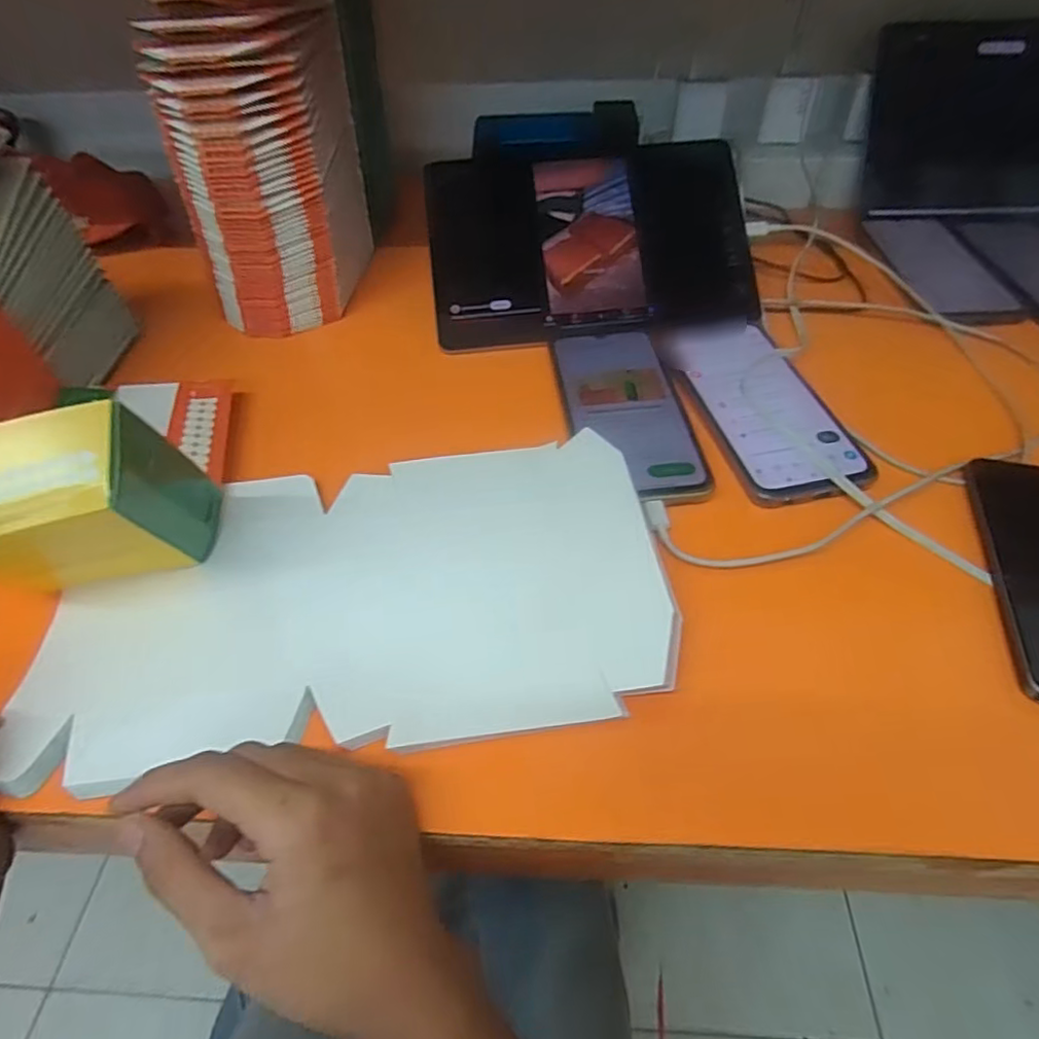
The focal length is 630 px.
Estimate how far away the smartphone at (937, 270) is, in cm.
55.5
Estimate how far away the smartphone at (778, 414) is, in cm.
42.8
